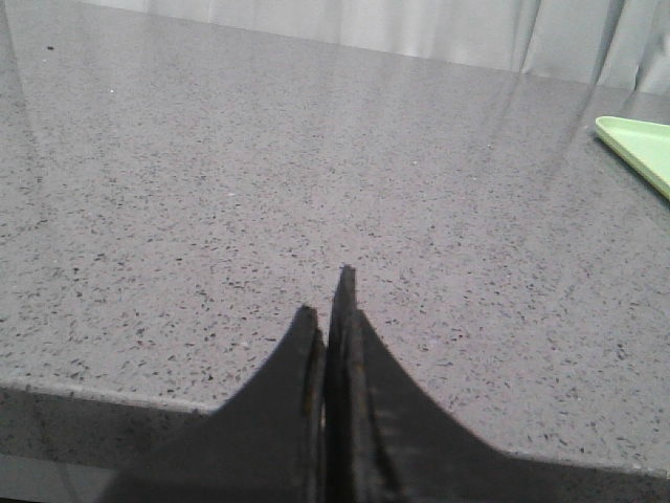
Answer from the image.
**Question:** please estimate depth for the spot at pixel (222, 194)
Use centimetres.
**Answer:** Roughly 30 cm.

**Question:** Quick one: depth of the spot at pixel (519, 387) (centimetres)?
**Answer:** It's about 20 cm away.

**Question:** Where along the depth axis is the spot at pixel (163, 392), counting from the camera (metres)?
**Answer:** It's about 0.17 m away.

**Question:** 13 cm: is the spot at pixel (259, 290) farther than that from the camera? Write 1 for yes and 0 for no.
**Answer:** 1

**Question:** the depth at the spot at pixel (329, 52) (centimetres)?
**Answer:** It's roughly 67 cm from the lens.

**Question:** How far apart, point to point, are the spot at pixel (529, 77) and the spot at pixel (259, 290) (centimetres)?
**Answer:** Estimated: 62 cm.

